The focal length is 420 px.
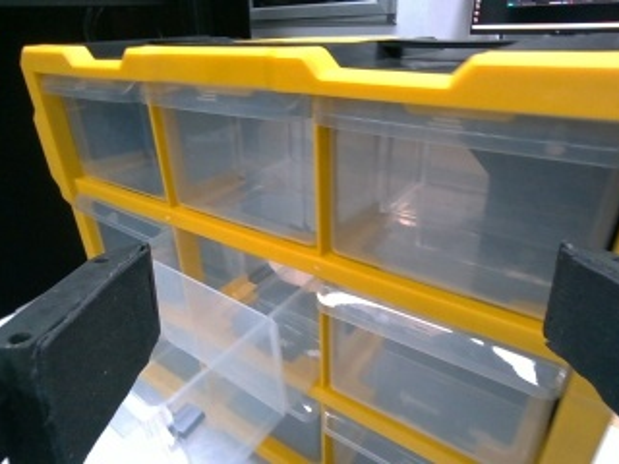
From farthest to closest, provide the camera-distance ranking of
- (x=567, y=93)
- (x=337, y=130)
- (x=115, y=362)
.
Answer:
1. (x=337, y=130)
2. (x=567, y=93)
3. (x=115, y=362)

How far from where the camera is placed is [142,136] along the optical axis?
0.931 feet

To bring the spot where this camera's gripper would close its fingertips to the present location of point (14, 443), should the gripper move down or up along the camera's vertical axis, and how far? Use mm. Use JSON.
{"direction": "down", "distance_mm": 25}

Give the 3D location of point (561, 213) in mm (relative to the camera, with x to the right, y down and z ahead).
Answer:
(91, -7, 150)

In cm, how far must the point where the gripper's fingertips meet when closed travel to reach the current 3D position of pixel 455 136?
6.9

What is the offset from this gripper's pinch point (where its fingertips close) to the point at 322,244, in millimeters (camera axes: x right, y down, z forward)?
(-4, 0, 106)

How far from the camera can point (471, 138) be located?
14.7 cm

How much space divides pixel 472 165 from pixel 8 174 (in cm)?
126.5

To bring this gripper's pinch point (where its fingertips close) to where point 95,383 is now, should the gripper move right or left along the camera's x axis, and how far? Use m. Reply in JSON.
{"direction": "left", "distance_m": 0.047}

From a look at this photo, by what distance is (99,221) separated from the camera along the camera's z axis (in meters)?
0.34

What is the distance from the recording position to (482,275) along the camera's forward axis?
177 millimetres

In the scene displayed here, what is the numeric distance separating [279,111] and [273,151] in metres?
0.03

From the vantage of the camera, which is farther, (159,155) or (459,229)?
(159,155)

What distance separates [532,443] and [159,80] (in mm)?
262

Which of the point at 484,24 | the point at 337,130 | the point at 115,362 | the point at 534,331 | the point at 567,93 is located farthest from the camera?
the point at 484,24

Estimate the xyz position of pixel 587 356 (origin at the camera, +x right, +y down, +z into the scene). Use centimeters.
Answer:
(5.6, 2.5, 8.3)

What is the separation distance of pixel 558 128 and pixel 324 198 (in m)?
0.10

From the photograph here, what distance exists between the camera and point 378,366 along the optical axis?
0.23 metres

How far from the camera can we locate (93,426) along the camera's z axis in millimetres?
72

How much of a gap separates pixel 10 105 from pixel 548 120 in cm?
125.3

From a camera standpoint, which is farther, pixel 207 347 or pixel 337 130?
pixel 207 347

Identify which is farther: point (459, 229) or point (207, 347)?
point (207, 347)

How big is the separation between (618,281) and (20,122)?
131.0cm

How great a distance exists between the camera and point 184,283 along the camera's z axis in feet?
0.83

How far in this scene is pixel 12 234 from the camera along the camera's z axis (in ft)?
3.78

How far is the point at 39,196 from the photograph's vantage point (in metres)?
1.17

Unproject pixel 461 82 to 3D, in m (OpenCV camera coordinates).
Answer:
(0.051, -0.050, 0.140)
